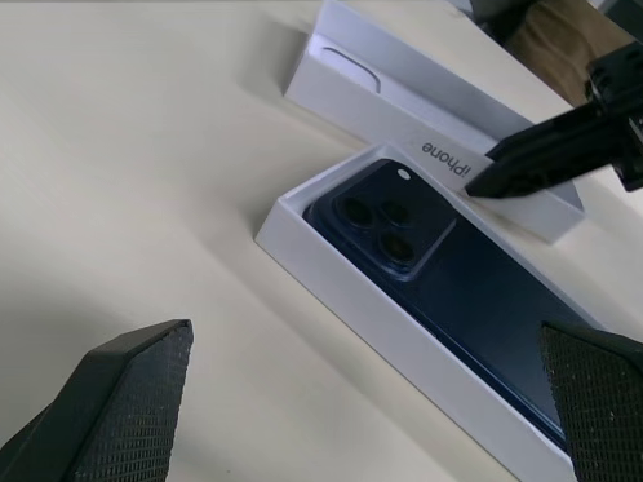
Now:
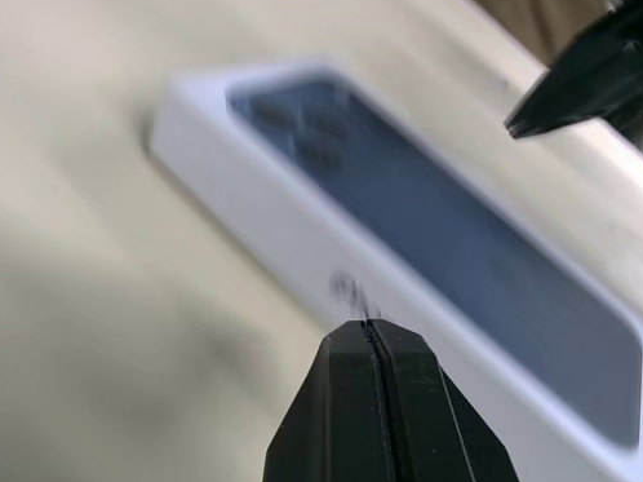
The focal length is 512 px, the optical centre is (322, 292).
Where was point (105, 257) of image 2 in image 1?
[245, 337]
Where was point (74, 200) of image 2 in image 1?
[215, 283]
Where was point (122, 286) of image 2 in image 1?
[261, 365]
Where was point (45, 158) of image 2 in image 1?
[189, 243]
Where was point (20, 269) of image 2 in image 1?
hidden
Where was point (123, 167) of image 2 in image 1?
[251, 249]
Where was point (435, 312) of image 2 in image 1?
hidden
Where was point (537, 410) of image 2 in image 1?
out of view
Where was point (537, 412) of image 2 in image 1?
out of view
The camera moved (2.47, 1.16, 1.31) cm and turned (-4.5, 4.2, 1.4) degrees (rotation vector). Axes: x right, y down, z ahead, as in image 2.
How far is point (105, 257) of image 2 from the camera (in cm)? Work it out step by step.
Same point in image 1: (245, 337)
Lens distortion: small
Corrected for the turn = (245, 337) rotated by (4.5, -4.2, -1.4) degrees = (207, 299)
Parallax in x = 207 - 105 = 102 px
Pixels from centre = 207 - 322 = -115 px
Depth = (focal length * move right - pixels from centre * move ahead) / parallax = (512 * 2.47 - (-115) * 1.31) / 102 = (1264.64 - (-150.65)) / 102 = 1415.29 / 102 = 13.9 cm
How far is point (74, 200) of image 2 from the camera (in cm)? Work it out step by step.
Same point in image 1: (215, 283)
Lens distortion: small
Corrected for the turn = (215, 283) rotated by (4.5, -4.2, -1.4) degrees = (174, 245)
Parallax in x = 174 - 74 = 100 px
Pixels from centre = 174 - 322 = -148 px
Depth = (focal length * move right - pixels from centre * move ahead) / parallax = (512 * 2.47 - (-148) * 1.31) / 100 = (1264.64 - (-193.88)) / 100 = 1458.52 / 100 = 14.6 cm
